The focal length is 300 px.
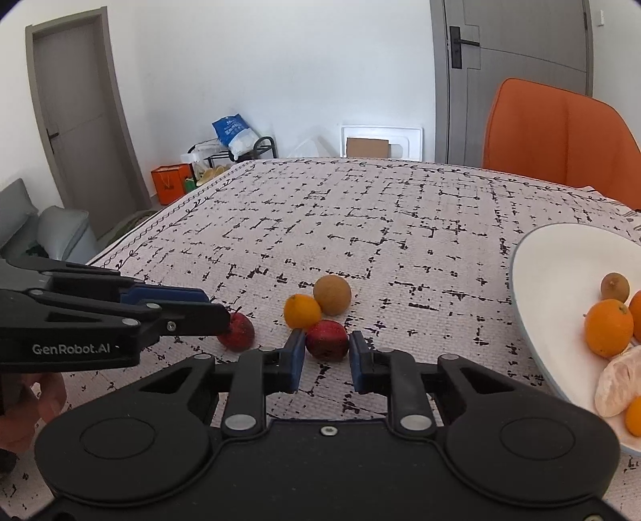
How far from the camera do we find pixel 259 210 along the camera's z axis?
0.335 meters

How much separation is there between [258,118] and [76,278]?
1902mm

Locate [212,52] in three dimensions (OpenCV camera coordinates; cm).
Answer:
(-78.2, -141.6, 151.4)

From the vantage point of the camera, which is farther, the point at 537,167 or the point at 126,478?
the point at 537,167

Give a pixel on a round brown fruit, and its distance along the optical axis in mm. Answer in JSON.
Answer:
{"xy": [331, 295], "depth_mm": 189}

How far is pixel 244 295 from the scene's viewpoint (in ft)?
0.732

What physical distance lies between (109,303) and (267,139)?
74.51 inches

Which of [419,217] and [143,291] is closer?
[143,291]

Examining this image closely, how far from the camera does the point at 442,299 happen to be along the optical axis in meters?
0.196

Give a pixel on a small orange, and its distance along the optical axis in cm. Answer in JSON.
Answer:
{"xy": [303, 311], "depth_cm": 16.7}

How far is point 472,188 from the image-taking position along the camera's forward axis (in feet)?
1.057

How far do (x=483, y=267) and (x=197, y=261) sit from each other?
0.250 meters

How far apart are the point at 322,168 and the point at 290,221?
0.556 feet

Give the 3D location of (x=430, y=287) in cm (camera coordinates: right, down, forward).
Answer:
(7.3, 1.6, 20.7)

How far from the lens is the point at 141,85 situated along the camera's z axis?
182.0cm

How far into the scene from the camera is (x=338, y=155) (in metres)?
1.702

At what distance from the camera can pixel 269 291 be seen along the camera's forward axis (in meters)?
0.225

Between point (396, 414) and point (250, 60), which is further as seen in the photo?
point (250, 60)

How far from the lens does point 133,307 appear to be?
0.375ft
